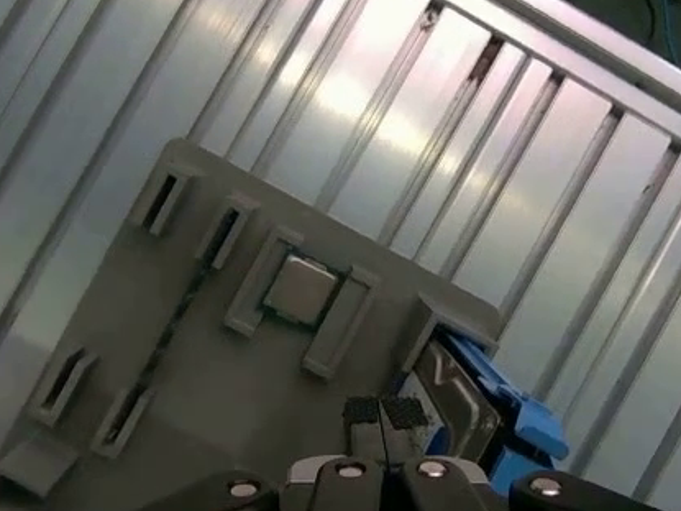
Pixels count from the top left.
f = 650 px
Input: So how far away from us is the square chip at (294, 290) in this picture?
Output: 34.4 centimetres, roughly.
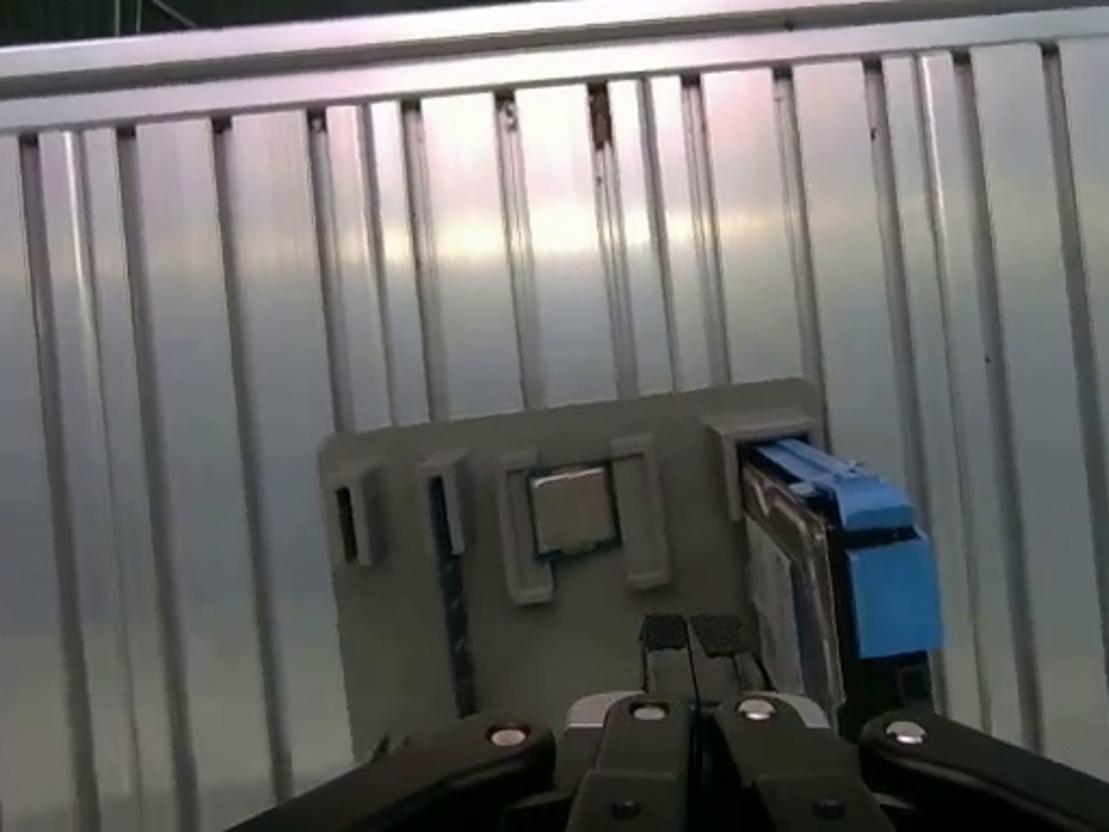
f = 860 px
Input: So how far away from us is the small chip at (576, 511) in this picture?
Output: 34.5 centimetres, roughly.
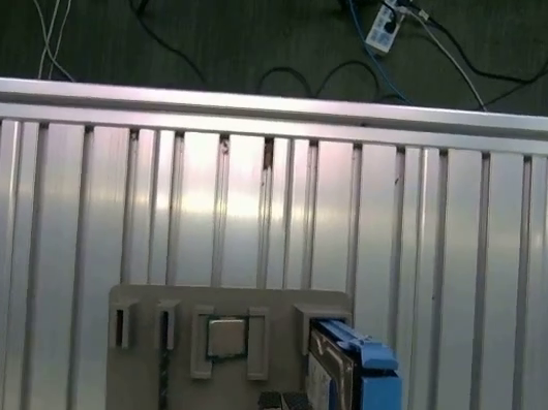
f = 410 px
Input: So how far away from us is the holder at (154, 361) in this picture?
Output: 35.0 centimetres, roughly.
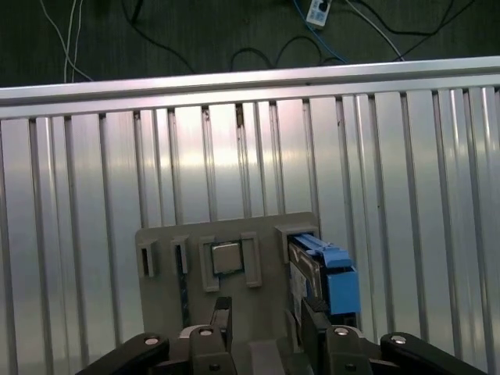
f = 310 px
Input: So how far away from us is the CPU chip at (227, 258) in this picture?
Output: 34.3 centimetres, roughly.
